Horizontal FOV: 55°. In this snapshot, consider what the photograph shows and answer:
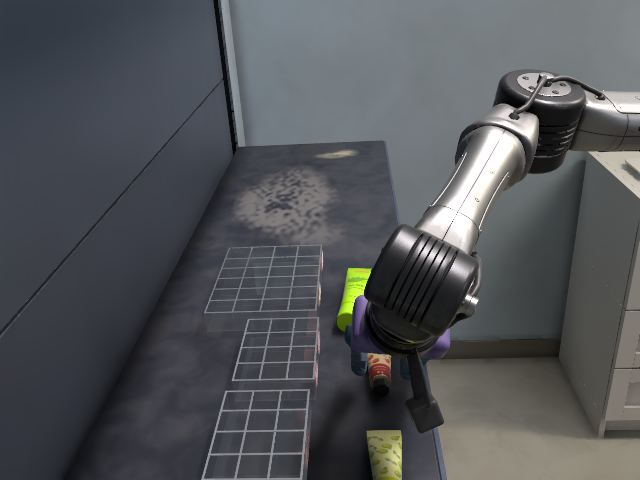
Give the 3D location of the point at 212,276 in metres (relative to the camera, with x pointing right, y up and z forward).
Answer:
(-0.163, -0.056, 0.930)

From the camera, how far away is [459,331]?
225.6cm

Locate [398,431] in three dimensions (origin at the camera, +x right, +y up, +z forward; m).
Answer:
(0.079, -0.192, 0.613)

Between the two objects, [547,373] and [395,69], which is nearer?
[395,69]

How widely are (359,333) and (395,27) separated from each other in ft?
4.745

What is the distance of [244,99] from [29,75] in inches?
53.63

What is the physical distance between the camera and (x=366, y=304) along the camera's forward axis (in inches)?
21.85

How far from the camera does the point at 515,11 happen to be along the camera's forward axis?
175.8cm

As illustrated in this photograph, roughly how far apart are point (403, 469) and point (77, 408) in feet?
1.128

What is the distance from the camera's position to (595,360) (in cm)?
191.4

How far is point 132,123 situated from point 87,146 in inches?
5.98

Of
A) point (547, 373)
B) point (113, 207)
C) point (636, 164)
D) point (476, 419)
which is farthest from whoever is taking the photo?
point (547, 373)

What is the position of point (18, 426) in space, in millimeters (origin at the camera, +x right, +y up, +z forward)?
(-263, -163, 534)

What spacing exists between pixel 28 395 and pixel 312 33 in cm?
148.3

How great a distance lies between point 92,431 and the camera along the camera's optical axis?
64.5 centimetres

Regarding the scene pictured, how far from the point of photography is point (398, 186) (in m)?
2.012

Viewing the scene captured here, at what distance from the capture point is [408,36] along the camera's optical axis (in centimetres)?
180.0

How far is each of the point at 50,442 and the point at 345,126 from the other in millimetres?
1490

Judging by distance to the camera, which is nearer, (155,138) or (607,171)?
(155,138)

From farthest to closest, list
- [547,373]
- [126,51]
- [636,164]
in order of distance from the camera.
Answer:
1. [547,373]
2. [636,164]
3. [126,51]

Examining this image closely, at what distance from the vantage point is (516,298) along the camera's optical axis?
85.95 inches

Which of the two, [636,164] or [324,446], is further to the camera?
[636,164]

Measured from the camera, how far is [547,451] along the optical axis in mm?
1874
